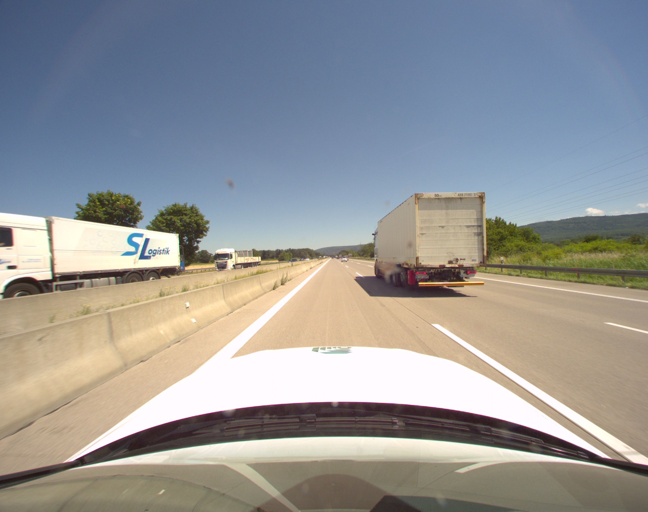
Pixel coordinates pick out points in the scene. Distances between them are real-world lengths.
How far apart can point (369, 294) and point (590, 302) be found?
22.1ft

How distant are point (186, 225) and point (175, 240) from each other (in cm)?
2561

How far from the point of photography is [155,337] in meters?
4.08

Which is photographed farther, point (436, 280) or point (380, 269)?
point (380, 269)

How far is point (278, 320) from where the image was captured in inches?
232

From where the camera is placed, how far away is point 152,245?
15.0 m

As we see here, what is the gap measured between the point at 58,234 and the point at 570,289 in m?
21.4

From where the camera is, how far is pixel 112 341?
340 centimetres

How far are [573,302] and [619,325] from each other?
2811 mm

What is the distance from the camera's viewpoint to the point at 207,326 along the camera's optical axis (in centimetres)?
542

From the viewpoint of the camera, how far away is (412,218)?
9.05m

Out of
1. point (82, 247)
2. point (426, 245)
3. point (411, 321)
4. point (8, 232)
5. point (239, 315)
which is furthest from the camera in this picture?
point (82, 247)

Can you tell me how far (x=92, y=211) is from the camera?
2497cm

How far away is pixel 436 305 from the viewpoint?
24.1 ft

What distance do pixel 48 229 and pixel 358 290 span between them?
1278 cm

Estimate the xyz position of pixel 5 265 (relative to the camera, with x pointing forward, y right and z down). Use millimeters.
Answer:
(8883, -11835, 385)

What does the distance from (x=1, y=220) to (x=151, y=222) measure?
33.9 metres

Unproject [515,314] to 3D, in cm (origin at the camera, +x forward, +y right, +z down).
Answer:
(609, 470, 148)

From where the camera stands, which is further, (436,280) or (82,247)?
(82,247)

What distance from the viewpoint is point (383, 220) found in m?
14.5

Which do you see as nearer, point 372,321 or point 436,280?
point 372,321

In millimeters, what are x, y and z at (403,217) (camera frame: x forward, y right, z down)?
(10229, 3147, -1544)

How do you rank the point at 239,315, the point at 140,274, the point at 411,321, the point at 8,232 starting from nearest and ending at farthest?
1. the point at 411,321
2. the point at 239,315
3. the point at 8,232
4. the point at 140,274
